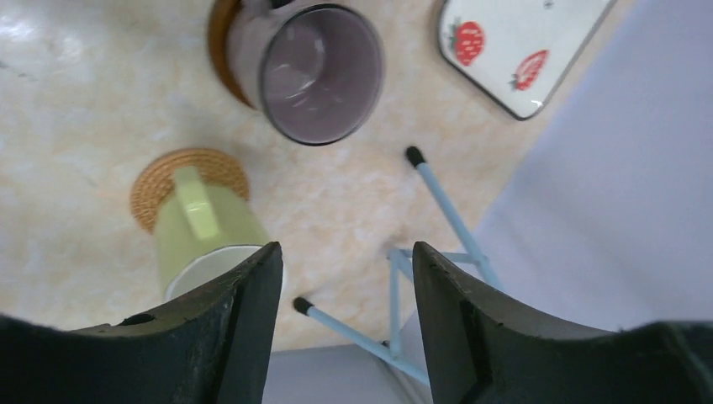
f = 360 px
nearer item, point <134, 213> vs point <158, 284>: point <134, 213>
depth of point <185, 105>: 29 centimetres
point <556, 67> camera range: 50 centimetres
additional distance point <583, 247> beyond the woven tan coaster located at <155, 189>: 25 centimetres
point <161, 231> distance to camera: 29 centimetres
